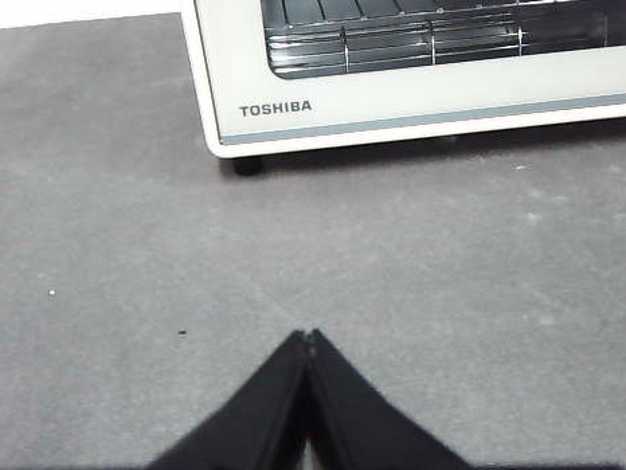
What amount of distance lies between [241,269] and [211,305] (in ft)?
0.093

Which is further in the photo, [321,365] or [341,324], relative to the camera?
[341,324]

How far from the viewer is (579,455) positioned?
0.220 meters

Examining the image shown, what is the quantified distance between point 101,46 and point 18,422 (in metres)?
0.442

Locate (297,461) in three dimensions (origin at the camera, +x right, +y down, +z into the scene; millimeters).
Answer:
(-3, 40, 110)

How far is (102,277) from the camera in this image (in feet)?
1.034

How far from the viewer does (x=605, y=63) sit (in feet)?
1.152

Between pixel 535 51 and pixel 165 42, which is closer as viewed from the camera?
pixel 535 51

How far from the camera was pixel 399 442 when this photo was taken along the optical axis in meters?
0.085

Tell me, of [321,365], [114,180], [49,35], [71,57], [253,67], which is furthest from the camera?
[49,35]

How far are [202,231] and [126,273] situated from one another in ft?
0.156

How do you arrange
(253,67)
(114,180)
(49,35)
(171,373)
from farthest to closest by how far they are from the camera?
(49,35) > (114,180) > (253,67) > (171,373)

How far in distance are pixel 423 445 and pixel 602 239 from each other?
0.266 meters

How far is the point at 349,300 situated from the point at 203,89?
14.3 cm

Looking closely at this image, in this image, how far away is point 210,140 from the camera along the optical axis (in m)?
0.355

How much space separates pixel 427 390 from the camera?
0.808ft

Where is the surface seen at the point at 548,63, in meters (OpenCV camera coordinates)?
(0.134, -0.097, 0.348)

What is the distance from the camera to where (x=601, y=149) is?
1.252 ft

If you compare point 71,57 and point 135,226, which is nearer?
point 135,226

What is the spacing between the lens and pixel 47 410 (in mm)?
250

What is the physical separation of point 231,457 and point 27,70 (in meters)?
0.567

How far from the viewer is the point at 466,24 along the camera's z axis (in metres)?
0.332

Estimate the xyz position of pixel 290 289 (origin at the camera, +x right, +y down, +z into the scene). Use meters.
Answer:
(-0.011, 0.027, 0.299)
